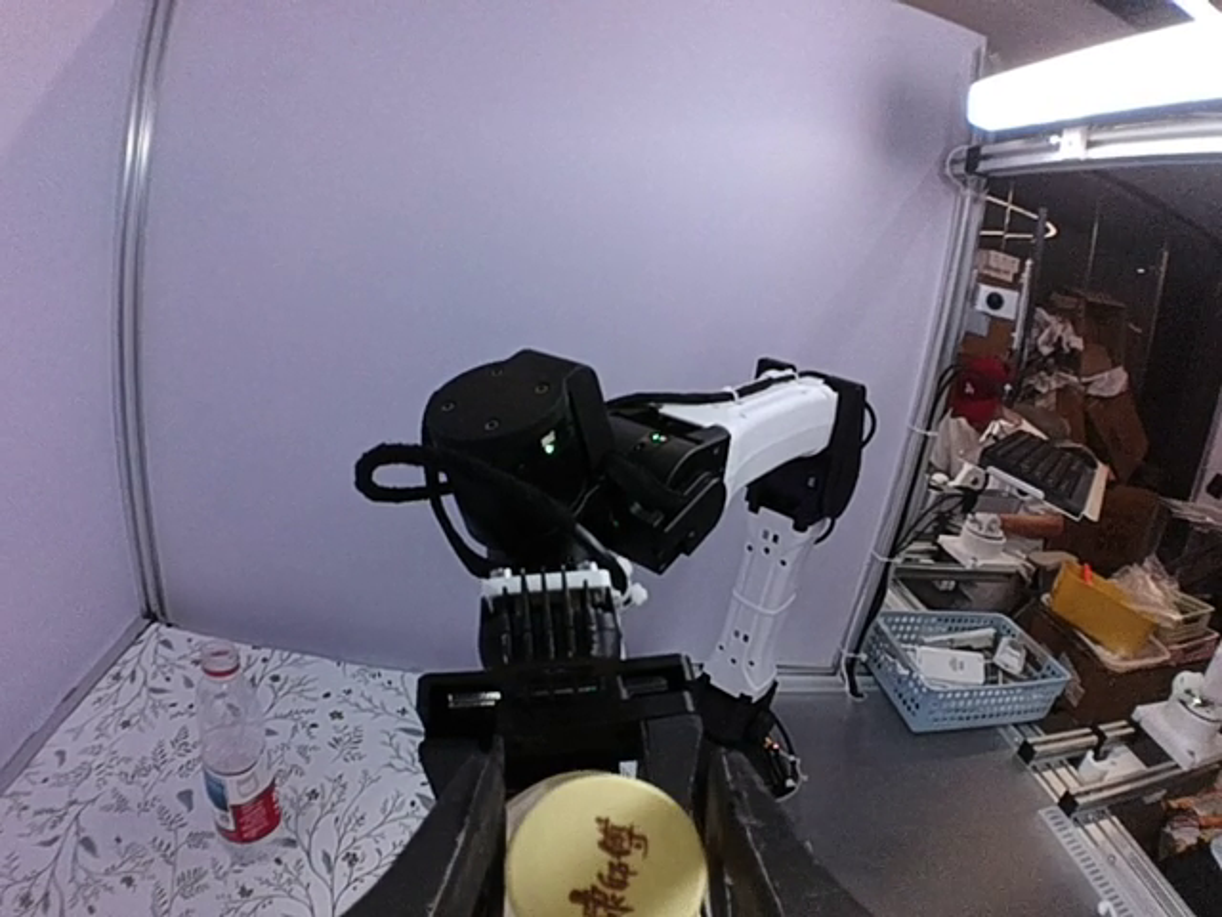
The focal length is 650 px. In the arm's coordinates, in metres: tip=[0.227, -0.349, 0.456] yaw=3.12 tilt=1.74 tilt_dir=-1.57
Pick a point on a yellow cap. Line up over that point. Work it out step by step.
Yellow cap: at (604, 849)
Going straight down, the gripper lands at: (606, 779)
Offset right in the picture ≈ 0.000 m
Offset up in the picture ≈ -0.012 m
Picture right, in the arm's axes = (cos(yaw), sin(yaw)) = (cos(3.12), sin(3.12)) = (-1.000, 0.022)
Picture up, in the arm's axes = (-sin(yaw), cos(yaw)) = (-0.022, -1.000)
Move = offset right · picture right + offset up · picture up = 0.000 · (-1.000, 0.022) + (-0.012) · (-0.022, -1.000) = (0.000, 0.012) m
Goal = tip + move = (0.227, -0.349) + (0.000, 0.012) = (0.227, -0.337) m
Distance to move = √(0.000² + 0.012²) = 0.012 m
Lined up to begin with (within 0.02 m)? 0.012 < 0.02, so yes
